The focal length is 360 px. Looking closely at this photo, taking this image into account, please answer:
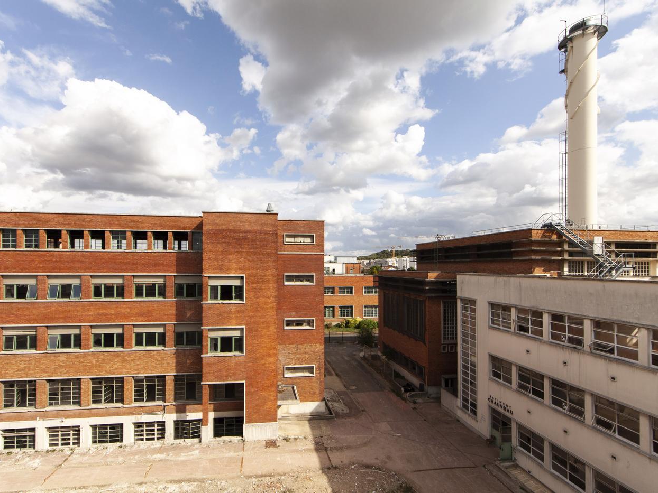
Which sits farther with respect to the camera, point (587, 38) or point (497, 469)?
point (587, 38)

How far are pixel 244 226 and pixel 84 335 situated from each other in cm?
1467

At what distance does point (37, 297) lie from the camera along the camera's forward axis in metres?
26.8

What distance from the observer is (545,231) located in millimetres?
29414

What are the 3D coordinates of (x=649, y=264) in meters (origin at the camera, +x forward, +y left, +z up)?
(30.57, -27.15, -1.55)

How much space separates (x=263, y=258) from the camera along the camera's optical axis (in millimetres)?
27795

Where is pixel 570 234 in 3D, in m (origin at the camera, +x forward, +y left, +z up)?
(29.08, -19.51, 0.95)

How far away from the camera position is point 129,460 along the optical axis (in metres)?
24.9

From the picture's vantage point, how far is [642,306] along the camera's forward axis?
16018 mm

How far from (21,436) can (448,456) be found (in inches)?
1237

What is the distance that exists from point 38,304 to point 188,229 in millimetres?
12089

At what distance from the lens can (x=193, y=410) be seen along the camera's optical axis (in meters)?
27.9

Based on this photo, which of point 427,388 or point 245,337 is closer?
point 245,337

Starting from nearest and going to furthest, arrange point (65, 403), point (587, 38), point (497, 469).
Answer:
1. point (497, 469)
2. point (65, 403)
3. point (587, 38)

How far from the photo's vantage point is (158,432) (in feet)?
91.7

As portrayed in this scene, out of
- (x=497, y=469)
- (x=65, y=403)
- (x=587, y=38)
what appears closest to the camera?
(x=497, y=469)

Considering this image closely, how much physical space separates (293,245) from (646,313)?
24634 mm

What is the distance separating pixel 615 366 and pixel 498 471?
416 inches

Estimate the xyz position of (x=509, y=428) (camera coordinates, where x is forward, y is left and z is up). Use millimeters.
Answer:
(25290, -12644, -12814)

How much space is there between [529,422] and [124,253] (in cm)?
3081

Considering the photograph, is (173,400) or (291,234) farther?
(291,234)

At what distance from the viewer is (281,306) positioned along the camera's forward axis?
32.7 meters

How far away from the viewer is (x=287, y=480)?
22.0 metres
